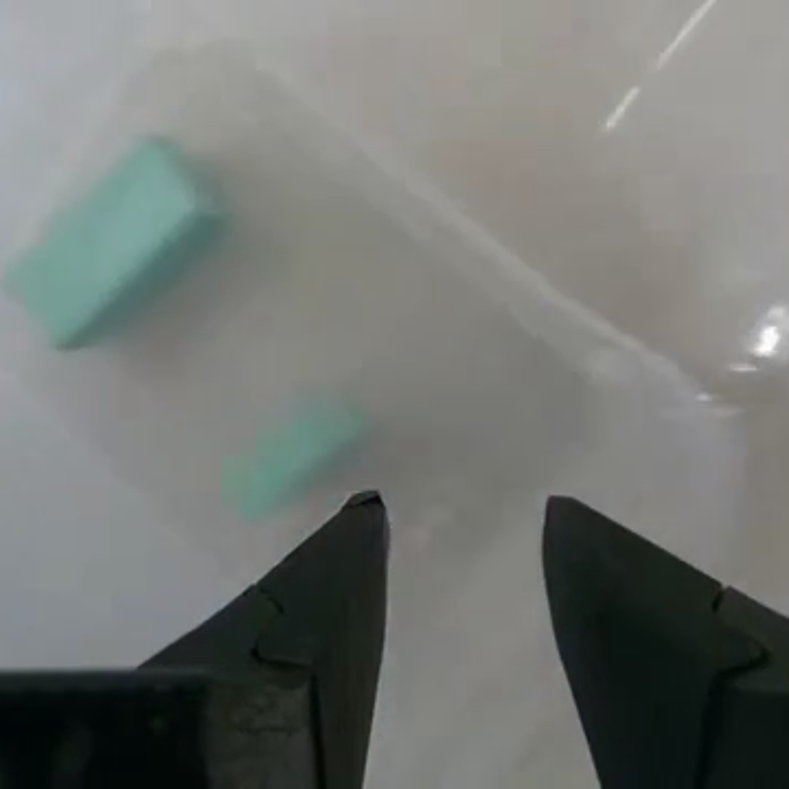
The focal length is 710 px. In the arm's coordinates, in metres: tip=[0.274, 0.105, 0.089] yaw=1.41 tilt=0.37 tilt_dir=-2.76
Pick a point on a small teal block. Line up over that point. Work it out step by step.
Small teal block: at (130, 237)
Spot straight below the gripper: (505, 457)
Error right in the picture ≈ -0.104 m
Error up in the picture ≈ 0.063 m
Picture right, in the arm's axes = (cos(yaw), sin(yaw)) = (cos(1.41), sin(1.41)) = (0.160, 0.987)
Picture up, in the arm's axes = (-sin(yaw), cos(yaw)) = (-0.987, 0.160)
Move = error right · picture right + error up · picture up = -0.104 · (0.160, 0.987) + 0.063 · (-0.987, 0.160) = (-0.079, -0.093) m
Target = tip + move = (0.274, 0.105) + (-0.079, -0.093) = (0.195, 0.012) m
Distance to move = √((-0.079)² + (-0.093)²) = 0.122 m
Lined up before the move (within 0.02 m)? 0.122 ≥ 0.02, so no
